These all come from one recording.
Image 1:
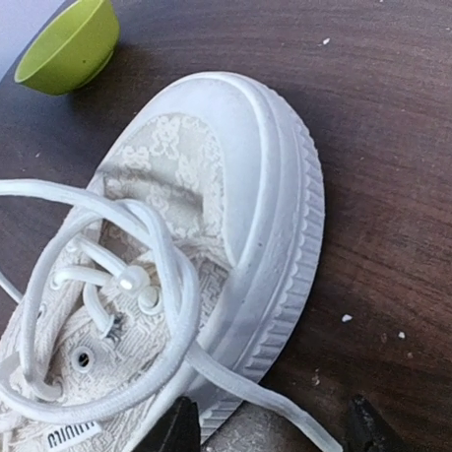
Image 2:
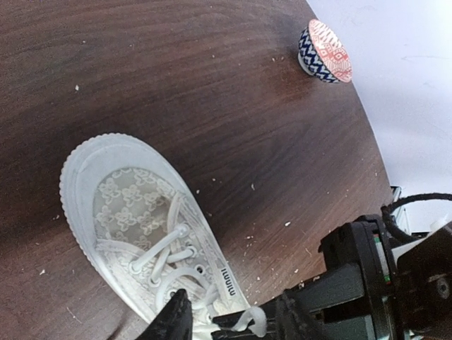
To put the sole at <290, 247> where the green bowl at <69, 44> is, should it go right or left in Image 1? left
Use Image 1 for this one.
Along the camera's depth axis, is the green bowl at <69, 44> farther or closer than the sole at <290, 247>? farther
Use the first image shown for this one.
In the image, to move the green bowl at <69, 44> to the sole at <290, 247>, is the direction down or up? down
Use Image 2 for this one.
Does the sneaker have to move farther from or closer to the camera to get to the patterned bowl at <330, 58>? farther
